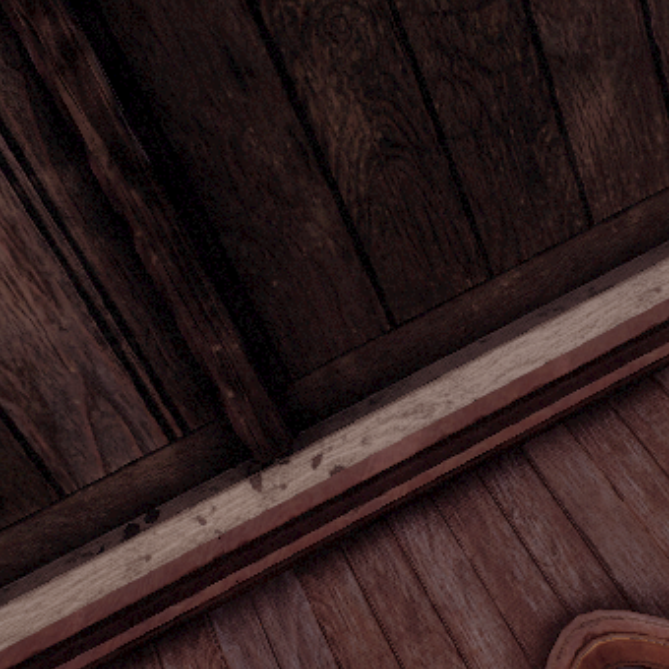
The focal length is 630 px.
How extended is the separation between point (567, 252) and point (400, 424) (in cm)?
111

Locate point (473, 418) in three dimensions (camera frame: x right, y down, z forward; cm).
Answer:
(54, 34, 241)

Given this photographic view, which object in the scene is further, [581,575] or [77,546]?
[77,546]

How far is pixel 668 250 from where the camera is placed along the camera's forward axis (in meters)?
2.89

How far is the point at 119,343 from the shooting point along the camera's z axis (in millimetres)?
2546

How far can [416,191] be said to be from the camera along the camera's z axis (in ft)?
8.82

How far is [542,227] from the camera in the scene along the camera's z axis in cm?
280

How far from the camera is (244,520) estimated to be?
7.70 feet

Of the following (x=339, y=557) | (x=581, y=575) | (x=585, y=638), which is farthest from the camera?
(x=339, y=557)

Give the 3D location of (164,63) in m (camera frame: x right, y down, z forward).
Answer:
(-0.60, -0.93, 2.48)

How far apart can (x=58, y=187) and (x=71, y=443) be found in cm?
97

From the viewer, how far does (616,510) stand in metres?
2.19

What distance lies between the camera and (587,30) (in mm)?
2740

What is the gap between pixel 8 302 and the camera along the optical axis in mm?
2465

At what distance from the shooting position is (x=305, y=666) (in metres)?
2.08

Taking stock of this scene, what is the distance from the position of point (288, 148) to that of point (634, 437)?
1.73m

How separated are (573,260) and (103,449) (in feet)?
7.14

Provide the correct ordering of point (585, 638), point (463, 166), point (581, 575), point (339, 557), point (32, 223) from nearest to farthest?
point (585, 638)
point (581, 575)
point (339, 557)
point (32, 223)
point (463, 166)

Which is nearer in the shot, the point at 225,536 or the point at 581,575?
the point at 581,575

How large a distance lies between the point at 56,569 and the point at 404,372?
1699 mm

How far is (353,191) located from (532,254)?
0.83 meters

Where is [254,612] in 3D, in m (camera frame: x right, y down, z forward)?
(-0.30, 1.05, 2.23)
